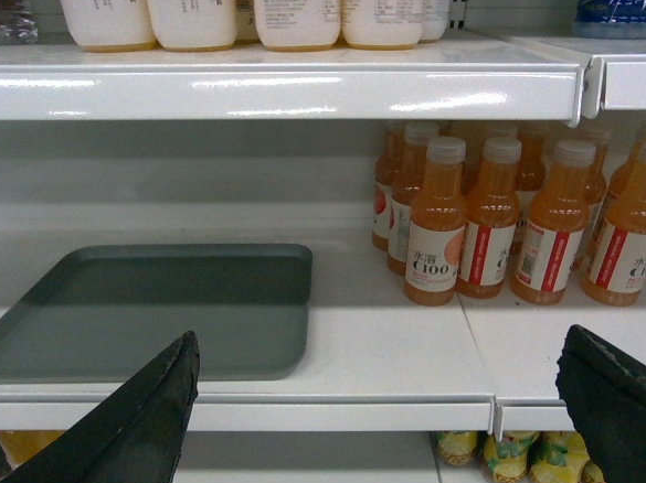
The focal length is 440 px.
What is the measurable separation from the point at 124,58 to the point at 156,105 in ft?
0.177

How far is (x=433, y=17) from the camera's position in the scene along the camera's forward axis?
360mm

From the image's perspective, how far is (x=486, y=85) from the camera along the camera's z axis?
0.272 m

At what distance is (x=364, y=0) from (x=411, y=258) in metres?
0.290

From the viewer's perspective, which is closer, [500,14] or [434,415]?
[434,415]

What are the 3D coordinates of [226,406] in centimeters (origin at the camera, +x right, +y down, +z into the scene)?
(-9.0, 15.5, 41.4)

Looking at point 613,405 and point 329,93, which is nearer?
point 613,405

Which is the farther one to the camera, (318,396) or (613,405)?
(318,396)

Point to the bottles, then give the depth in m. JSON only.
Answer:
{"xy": [496, 229], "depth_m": 0.498}

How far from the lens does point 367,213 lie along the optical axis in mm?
683

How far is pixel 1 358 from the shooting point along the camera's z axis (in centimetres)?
46.5

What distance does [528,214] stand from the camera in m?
0.533

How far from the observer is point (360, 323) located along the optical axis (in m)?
0.508

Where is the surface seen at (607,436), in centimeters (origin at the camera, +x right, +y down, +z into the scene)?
(5.5, 3.7, 8.2)

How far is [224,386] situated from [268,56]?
0.306m

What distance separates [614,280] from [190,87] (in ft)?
1.682

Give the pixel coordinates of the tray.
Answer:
(151,307)

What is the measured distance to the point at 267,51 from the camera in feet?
1.094

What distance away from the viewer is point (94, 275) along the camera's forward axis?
1.980 feet
